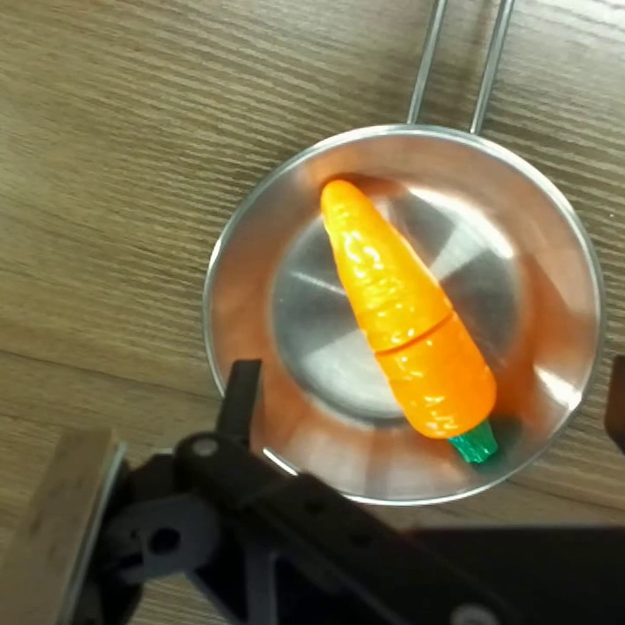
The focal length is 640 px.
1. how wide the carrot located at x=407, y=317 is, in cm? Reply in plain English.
Side to side, the width of the carrot located at x=407, y=317 is about 3.2 centimetres.
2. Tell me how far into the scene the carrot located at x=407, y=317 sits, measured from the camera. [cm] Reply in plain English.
From the lens, the carrot located at x=407, y=317 is about 21.3 centimetres away.
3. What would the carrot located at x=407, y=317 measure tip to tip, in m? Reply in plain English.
The longest side of the carrot located at x=407, y=317 is approximately 0.115 metres.
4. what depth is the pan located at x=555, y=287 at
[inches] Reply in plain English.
Seen from the camera, the pan located at x=555, y=287 lies at a depth of 8.8 inches.
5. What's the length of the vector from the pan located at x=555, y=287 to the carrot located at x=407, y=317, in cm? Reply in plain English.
The direct distance between the pan located at x=555, y=287 and the carrot located at x=407, y=317 works out to 5.6 centimetres.
